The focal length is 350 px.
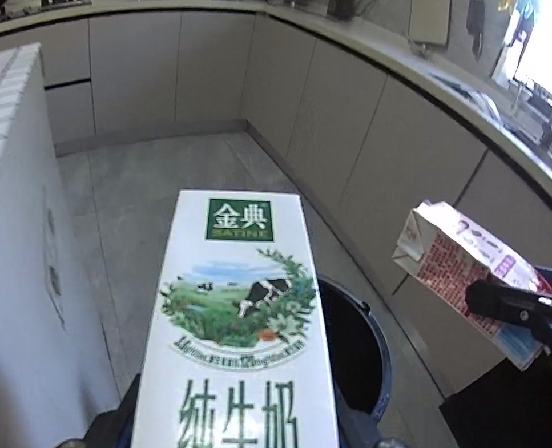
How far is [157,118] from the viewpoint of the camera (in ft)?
5.62

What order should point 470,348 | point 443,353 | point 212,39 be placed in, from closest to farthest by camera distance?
point 470,348 < point 443,353 < point 212,39

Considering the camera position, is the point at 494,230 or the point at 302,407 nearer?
the point at 302,407

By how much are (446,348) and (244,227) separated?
3.719 feet

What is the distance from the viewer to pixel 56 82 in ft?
4.22

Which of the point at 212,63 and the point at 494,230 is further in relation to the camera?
the point at 212,63

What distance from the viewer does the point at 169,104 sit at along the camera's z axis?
1.69 metres

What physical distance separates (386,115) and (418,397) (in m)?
0.96

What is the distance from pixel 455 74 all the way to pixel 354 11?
0.75 m

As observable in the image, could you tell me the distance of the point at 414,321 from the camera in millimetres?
1147

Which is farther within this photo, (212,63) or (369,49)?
(212,63)

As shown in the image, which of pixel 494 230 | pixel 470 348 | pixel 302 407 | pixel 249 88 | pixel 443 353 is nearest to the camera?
pixel 302 407

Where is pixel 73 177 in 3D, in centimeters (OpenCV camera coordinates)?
(-95.6, -26.2, 146.7)

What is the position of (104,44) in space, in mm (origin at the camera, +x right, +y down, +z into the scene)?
(-727, -860, 1298)

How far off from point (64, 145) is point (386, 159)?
1.50 meters

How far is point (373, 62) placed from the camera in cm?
110.1

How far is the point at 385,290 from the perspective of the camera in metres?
1.27

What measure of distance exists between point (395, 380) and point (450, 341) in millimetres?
233

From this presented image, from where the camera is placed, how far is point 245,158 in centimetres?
184.3

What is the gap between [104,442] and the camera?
6.3 centimetres

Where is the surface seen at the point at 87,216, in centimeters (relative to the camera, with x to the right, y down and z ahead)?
(-77.7, -5.9, 129.8)

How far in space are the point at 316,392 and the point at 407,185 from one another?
3.611 ft

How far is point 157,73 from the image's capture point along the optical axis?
1535 millimetres
